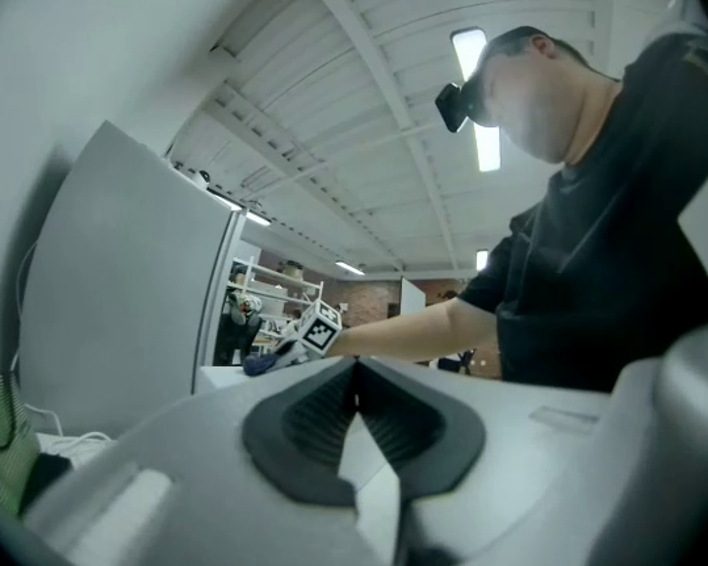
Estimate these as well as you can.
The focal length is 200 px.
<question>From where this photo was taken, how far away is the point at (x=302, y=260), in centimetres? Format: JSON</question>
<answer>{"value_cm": 434.3}</answer>
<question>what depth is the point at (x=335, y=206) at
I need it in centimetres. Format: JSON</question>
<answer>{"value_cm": 276.6}</answer>
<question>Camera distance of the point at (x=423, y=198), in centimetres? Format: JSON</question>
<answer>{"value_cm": 250.1}</answer>
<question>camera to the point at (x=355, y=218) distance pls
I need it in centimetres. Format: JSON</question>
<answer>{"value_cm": 323.5}</answer>
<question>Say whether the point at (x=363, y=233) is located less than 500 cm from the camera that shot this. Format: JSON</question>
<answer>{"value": true}</answer>
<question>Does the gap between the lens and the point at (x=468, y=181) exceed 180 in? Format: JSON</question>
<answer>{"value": false}</answer>
